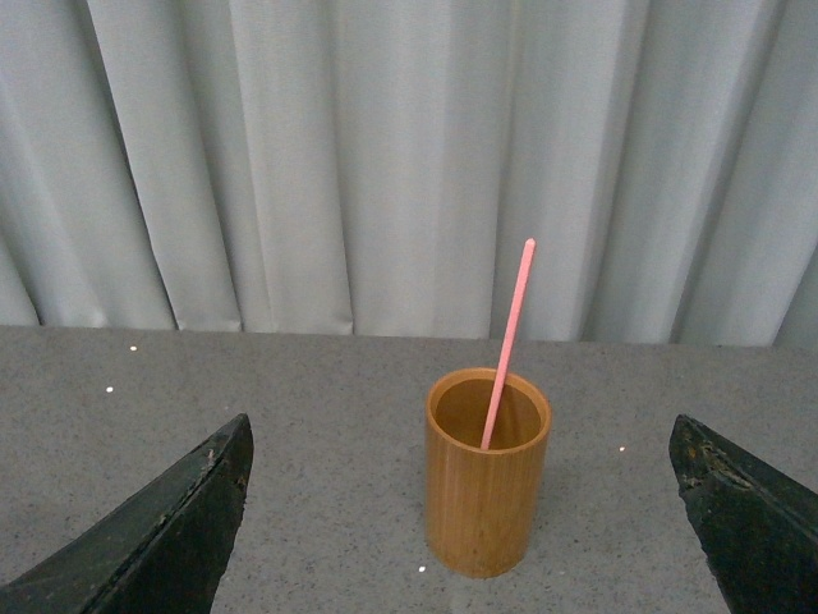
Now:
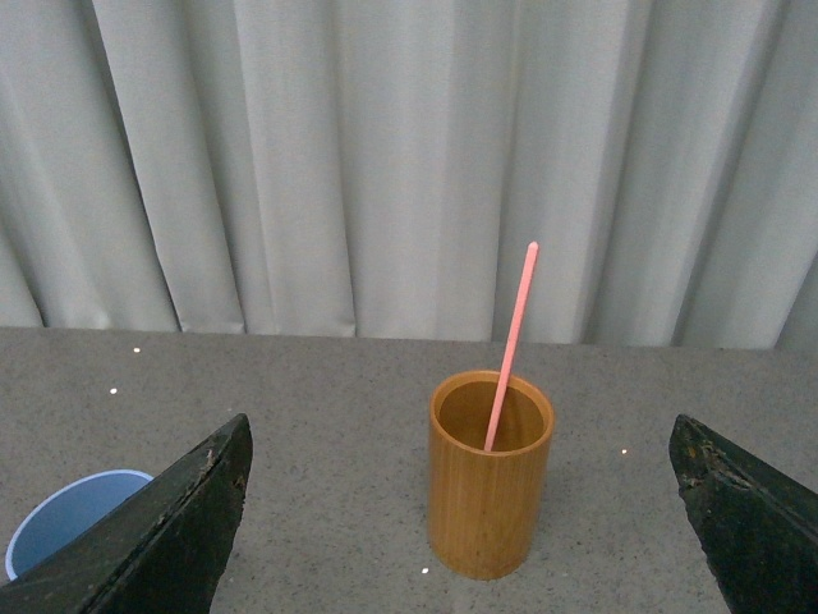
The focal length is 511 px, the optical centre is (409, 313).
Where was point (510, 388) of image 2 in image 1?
[507, 385]
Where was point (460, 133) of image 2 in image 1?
[457, 130]
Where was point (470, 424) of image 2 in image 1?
[467, 421]
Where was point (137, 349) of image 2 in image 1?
[133, 348]
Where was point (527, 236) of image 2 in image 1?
[524, 233]
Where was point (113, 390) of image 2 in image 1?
[109, 389]
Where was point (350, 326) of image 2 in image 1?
[348, 324]
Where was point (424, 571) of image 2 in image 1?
[421, 569]
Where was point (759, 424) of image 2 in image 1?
[757, 421]
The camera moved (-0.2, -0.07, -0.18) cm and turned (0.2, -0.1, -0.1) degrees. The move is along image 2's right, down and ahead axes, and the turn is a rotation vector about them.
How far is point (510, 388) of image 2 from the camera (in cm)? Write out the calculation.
Match in image 1: (507, 385)
Lens distortion: small
With the camera's turn undone = (507, 385) rotated by (-0.2, 0.1, 0.1) degrees = (508, 387)
Shift in x = 508 - 510 = -2 px, too small to triangulate
Depth ≈ 36.1 cm
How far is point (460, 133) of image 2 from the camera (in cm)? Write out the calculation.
Match in image 1: (457, 130)
Lens distortion: small
With the camera's turn undone = (457, 130) rotated by (-0.2, 0.1, 0.1) degrees = (458, 132)
Shift in x = 458 - 460 = -2 px, too small to triangulate
Depth ≈ 50.3 cm
